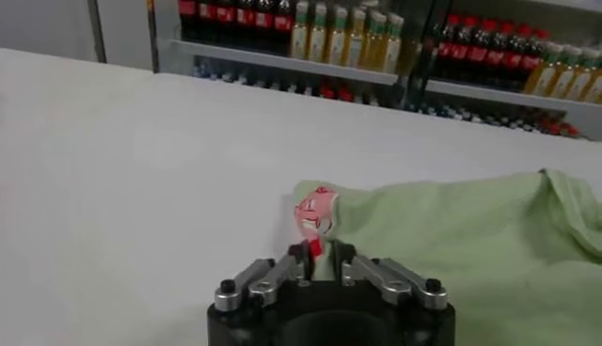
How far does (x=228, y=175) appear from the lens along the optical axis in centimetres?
32.6

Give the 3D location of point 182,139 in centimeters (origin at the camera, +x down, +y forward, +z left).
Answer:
(-4.7, 37.6, 14.4)

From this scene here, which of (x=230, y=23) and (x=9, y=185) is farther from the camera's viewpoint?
(x=230, y=23)

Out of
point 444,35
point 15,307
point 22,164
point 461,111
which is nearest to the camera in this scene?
point 15,307

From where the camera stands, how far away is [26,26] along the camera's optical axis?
69.63 inches

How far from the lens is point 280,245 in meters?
0.254

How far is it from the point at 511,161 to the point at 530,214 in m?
0.193

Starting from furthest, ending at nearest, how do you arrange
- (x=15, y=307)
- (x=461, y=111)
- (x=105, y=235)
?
(x=461, y=111) > (x=105, y=235) > (x=15, y=307)

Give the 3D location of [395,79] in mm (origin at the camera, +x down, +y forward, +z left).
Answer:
(-387, 1217, -371)

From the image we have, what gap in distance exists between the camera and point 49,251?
8.54 inches

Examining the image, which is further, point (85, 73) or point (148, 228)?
point (85, 73)

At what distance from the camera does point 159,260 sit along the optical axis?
224 mm

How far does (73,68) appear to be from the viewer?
53.0 cm

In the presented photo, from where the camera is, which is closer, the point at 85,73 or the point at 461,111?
the point at 85,73

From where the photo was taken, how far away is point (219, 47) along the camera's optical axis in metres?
1.173

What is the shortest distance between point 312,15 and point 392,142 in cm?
91.2

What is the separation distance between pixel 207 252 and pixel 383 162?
0.252 m

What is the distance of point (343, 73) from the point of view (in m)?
1.212

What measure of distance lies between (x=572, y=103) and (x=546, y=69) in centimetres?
18.1

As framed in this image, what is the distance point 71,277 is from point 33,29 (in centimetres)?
229.6

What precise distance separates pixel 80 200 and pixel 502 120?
164.3 cm

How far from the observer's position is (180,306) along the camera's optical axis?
19.6 cm

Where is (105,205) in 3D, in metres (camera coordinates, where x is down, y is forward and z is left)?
(0.023, 0.263, 0.167)
